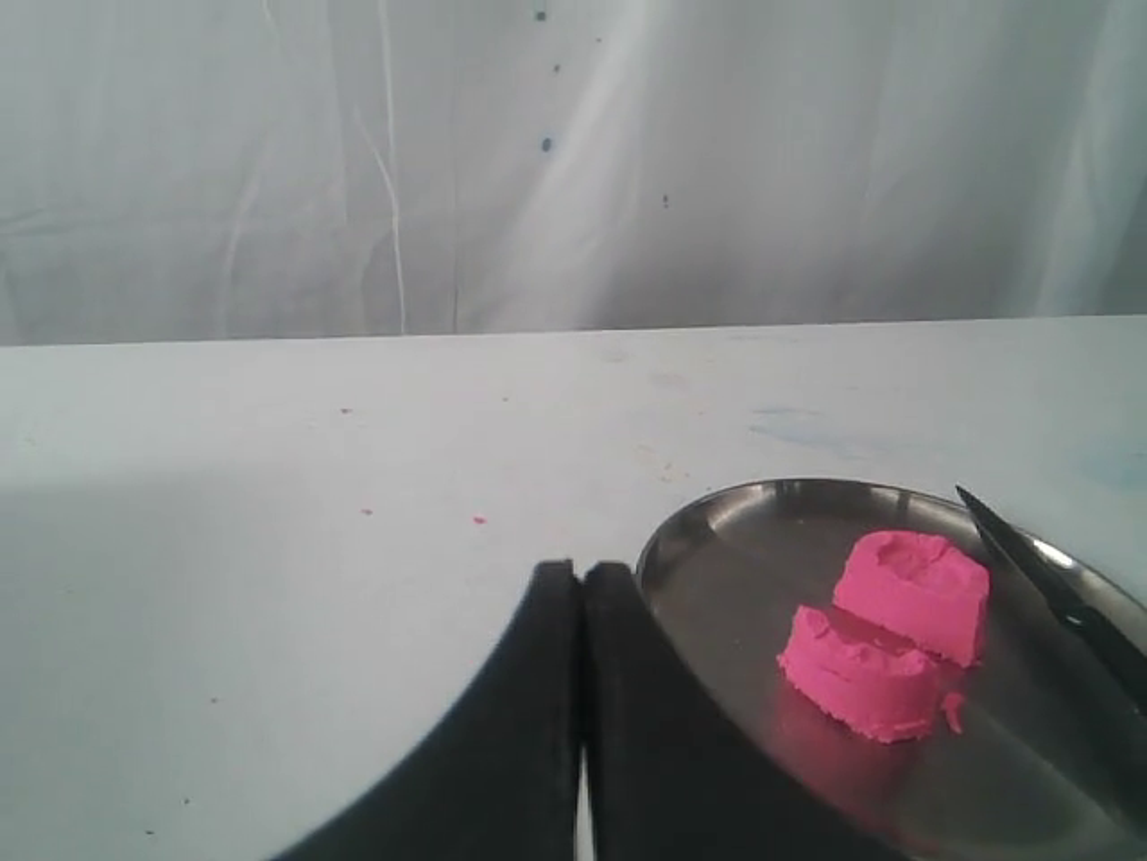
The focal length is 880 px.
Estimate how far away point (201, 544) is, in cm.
44.6
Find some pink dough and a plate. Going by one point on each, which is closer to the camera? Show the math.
Pink dough: at (905, 582), depth ≈ 41.6 cm
Plate: at (1042, 779), depth ≈ 34.9 cm
Comparison: 34.9 < 41.6
Closer: plate
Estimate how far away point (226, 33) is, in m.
0.668
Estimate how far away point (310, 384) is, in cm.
63.3
